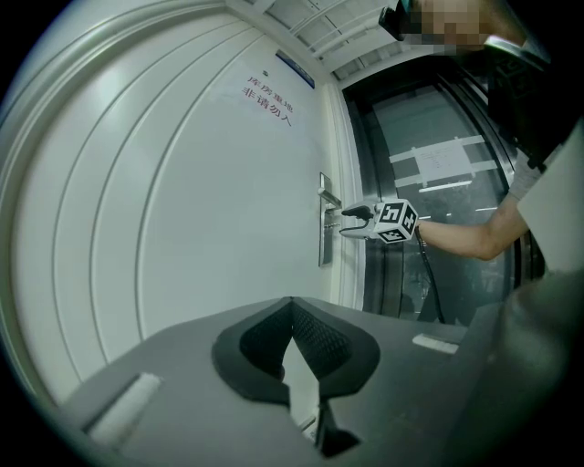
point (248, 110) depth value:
28.2 cm.
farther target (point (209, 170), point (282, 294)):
Point (282, 294).
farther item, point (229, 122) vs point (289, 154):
Point (289, 154).
